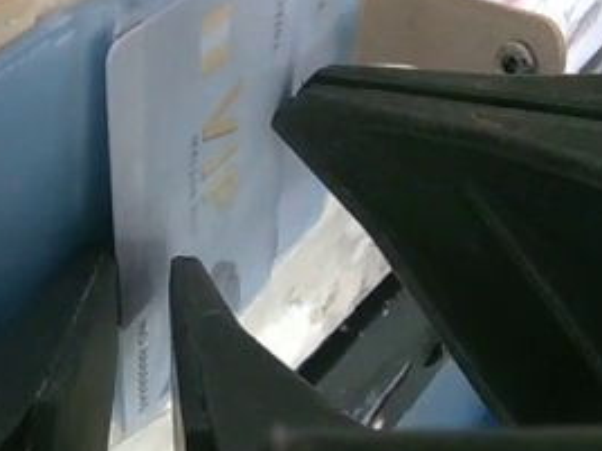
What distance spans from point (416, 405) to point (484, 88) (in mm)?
383

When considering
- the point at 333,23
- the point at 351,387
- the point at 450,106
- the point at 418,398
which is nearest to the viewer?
the point at 450,106

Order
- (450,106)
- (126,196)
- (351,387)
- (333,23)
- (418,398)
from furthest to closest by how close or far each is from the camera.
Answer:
(418,398)
(351,387)
(333,23)
(450,106)
(126,196)

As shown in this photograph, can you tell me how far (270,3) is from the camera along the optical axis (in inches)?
6.03

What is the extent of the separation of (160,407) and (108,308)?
5.3 centimetres

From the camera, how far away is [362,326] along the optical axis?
1.202 feet

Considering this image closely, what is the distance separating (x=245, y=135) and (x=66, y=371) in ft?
0.264

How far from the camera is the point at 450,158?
6.21 inches

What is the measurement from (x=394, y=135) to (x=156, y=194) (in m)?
0.045

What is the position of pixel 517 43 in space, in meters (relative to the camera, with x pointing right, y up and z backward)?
(0.044, 0.038, -0.188)

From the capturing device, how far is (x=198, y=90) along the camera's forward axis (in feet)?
0.471

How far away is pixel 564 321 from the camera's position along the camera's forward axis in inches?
6.21

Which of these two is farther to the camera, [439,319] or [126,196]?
[439,319]

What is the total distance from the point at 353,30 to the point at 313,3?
0.024 meters

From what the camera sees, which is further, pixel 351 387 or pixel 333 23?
pixel 351 387

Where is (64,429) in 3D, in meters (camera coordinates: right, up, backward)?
(-0.024, -0.021, -0.088)

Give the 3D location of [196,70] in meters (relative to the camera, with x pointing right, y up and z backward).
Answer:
(-0.017, 0.025, -0.140)

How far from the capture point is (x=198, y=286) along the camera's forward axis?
0.407 ft

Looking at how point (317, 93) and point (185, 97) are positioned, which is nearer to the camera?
point (185, 97)

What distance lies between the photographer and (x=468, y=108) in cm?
15.7

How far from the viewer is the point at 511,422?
0.171 metres

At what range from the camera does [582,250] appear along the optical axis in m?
0.156

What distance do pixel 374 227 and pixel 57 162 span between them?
0.237 feet
